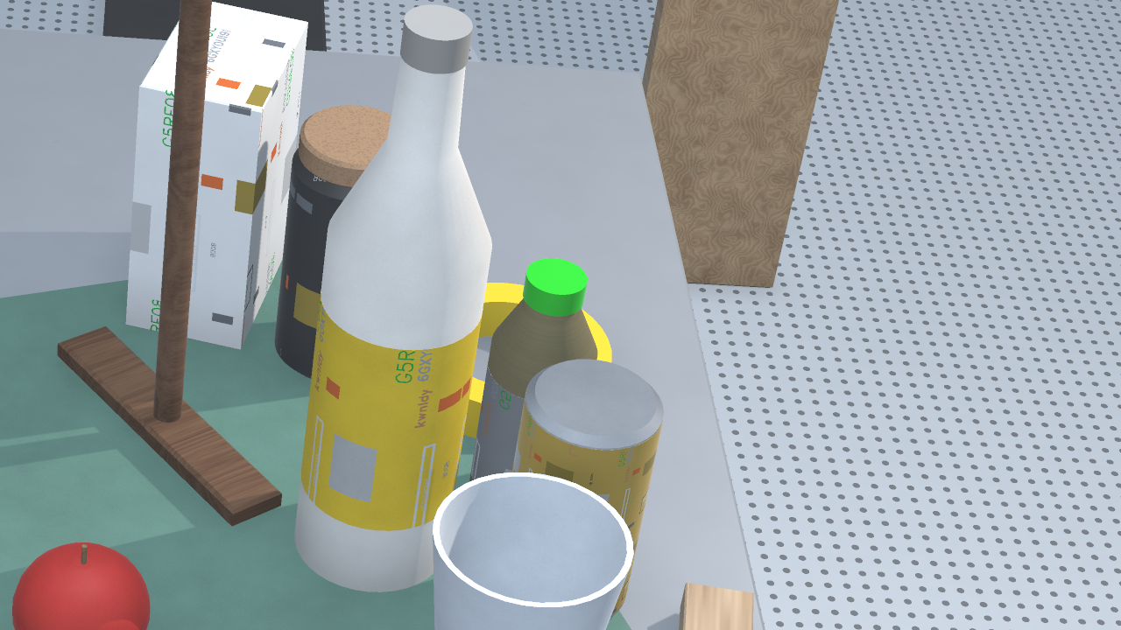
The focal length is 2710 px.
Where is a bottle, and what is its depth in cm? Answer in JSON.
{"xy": [397, 331], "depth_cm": 123.1}
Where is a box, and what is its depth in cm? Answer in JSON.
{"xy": [229, 172], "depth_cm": 139.9}
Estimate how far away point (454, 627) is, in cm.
120.8
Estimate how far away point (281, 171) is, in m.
1.470
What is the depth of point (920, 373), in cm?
300.2
